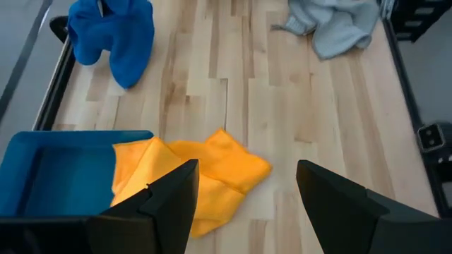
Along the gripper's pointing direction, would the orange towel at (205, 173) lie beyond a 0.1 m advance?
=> Yes.
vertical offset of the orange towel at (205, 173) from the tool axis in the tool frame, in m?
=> Down: 0.151 m.
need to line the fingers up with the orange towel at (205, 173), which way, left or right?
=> Left.
